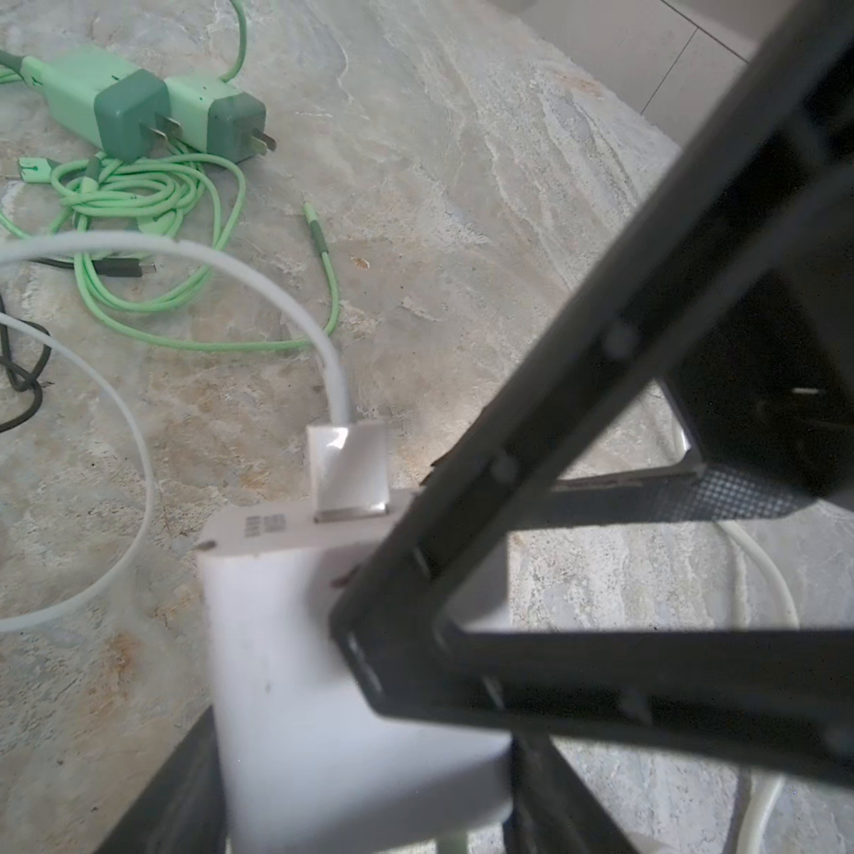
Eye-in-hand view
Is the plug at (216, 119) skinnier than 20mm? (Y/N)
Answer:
N
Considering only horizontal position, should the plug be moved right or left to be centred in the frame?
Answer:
right
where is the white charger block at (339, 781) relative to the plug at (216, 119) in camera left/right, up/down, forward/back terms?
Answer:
right by 77mm, down by 217mm and back by 192mm
